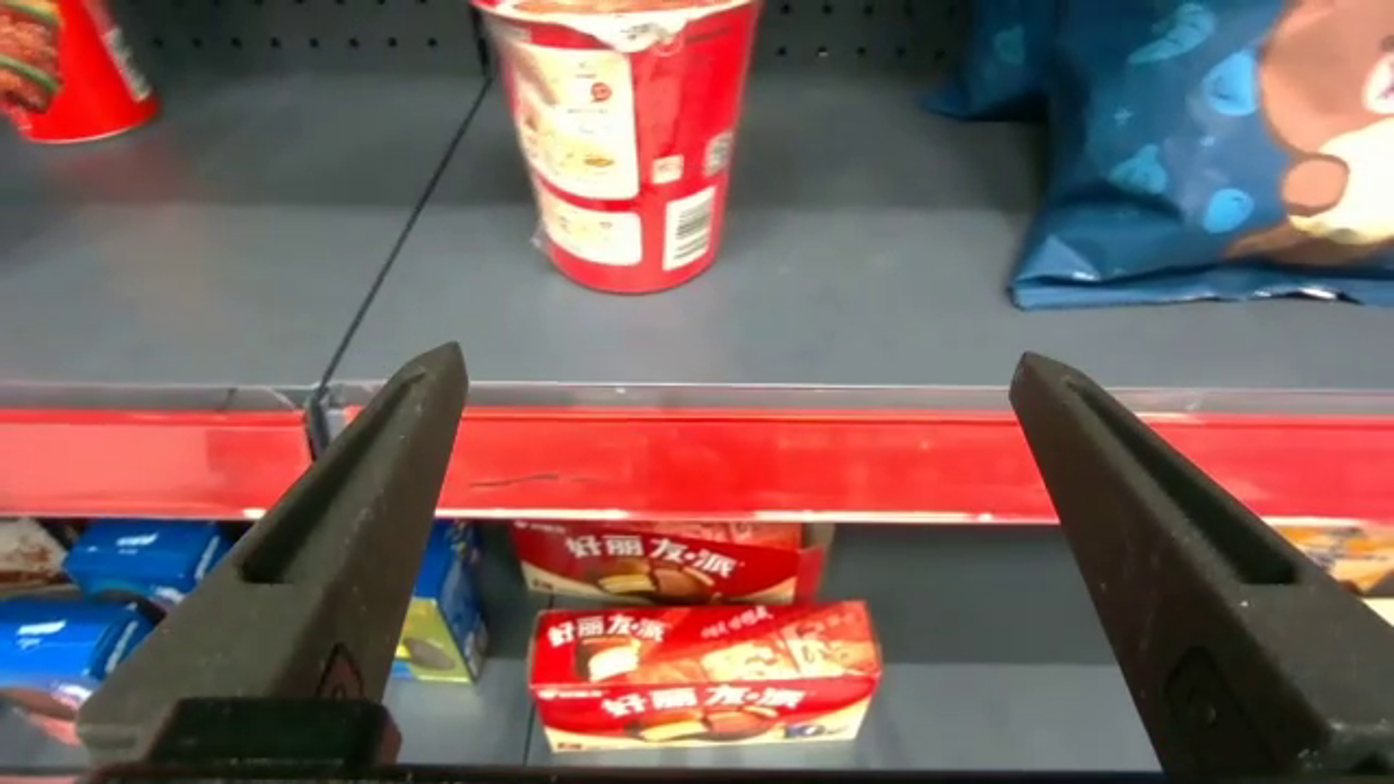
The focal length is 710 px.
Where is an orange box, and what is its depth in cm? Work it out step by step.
Location: (650, 676)
Edges: (530, 682), (880, 669)
Apparent size = sqrt((880 - 530)**2 + (682 - 669)**2) = 350 px
Actual size ~ 25.1 cm
Distance from the camera = focal length * actual size / apparent size = 710 * 25.1 / 350 = 50.9 cm
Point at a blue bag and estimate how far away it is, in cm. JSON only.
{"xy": [1223, 96], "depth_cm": 24.3}
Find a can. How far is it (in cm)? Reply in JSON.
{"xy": [626, 68], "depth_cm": 21.2}
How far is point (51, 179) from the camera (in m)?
0.355
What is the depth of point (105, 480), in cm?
25.4
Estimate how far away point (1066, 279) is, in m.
0.281
